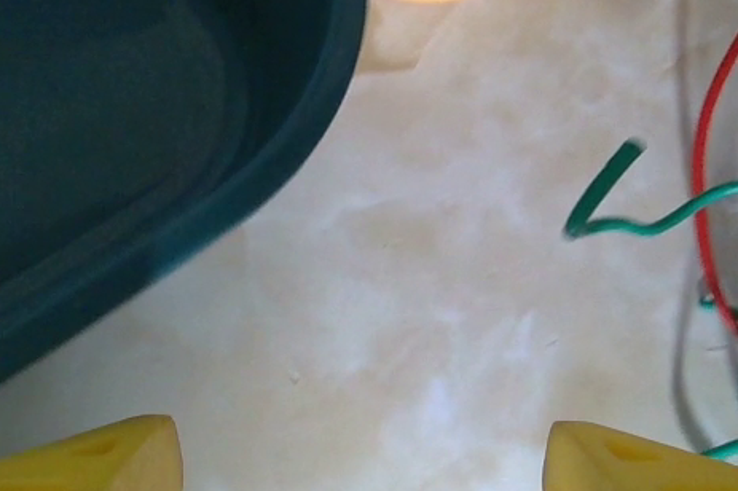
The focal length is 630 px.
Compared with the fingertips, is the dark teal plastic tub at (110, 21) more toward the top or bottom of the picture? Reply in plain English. The dark teal plastic tub at (110, 21) is nearer the top of the picture than the fingertips.
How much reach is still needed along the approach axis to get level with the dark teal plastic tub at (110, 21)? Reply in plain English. Along where the gripper points, the separation between its tips and the dark teal plastic tub at (110, 21) is 0.085 m.
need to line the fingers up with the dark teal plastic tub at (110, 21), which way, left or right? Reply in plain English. Relative to the end effector, the dark teal plastic tub at (110, 21) falls on the left.
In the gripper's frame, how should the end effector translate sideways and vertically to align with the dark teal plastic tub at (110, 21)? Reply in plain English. In the gripper frame, pointing the fingers straight at the dark teal plastic tub at (110, 21) calls for a shift of 0.060 m to the left and 0.050 m up.
